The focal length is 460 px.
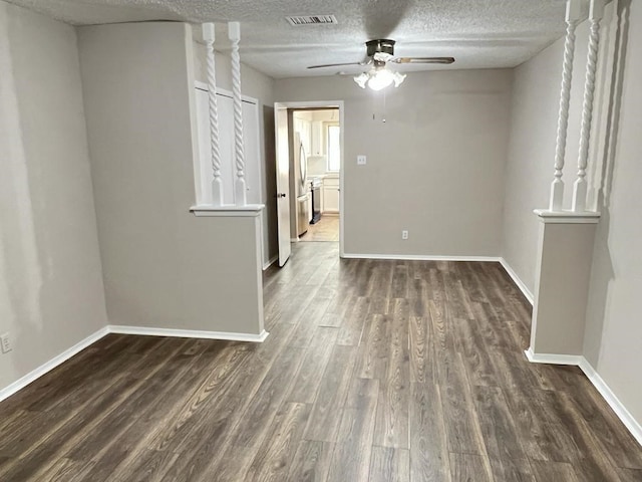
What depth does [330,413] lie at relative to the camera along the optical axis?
2.63 metres

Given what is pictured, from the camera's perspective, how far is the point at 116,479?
2.11 meters

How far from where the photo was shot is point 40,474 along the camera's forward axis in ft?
7.05

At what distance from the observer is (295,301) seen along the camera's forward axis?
4.54m

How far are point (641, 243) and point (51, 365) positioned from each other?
373cm

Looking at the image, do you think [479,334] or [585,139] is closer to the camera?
[585,139]

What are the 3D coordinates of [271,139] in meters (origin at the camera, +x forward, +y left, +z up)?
(6.11, 0.66, 1.35)

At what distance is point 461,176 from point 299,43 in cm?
282

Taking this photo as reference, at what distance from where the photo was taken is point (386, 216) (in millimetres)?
6141

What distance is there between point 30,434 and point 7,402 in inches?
18.1

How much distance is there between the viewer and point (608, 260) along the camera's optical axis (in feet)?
9.25

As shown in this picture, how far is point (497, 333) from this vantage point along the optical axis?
370 centimetres

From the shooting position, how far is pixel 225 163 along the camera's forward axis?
467 centimetres

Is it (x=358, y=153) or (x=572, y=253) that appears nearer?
(x=572, y=253)

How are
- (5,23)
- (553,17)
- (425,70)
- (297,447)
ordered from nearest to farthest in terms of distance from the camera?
(297,447), (5,23), (553,17), (425,70)

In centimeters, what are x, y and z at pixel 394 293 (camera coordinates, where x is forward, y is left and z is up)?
(473, -76, -54)

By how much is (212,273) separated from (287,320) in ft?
2.76

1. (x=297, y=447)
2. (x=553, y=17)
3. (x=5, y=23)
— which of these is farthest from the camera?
(x=553, y=17)

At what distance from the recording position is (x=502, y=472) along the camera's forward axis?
2137 millimetres

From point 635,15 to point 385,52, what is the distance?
181 cm

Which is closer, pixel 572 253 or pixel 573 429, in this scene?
pixel 573 429

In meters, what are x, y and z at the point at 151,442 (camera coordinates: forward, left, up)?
(2.38, 0.87, -1.04)

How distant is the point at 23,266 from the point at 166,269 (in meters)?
0.97
